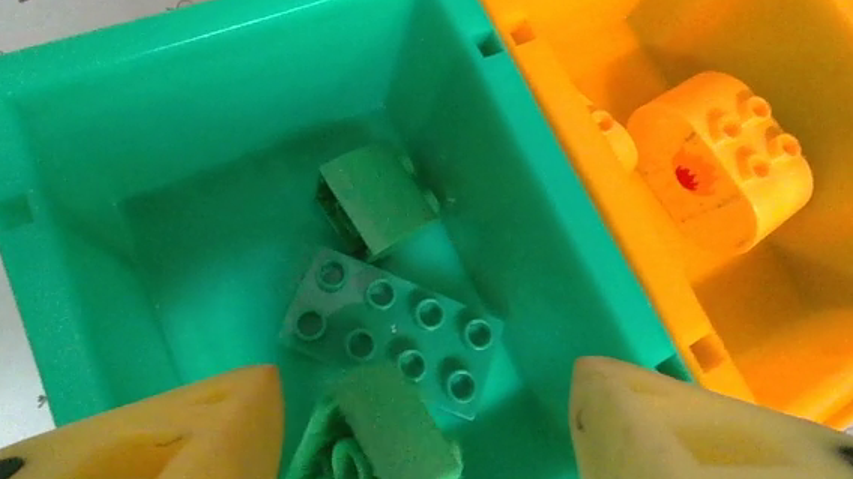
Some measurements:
Horizontally speaking, is the green lego seen at x=373, y=201 between the orange lego seen at x=720, y=164 and the right edge of the image? -> no
If a person described the orange lego seen at x=720, y=164 as being to the left of the green lego seen at x=373, y=201 here, did they make an error? -> yes
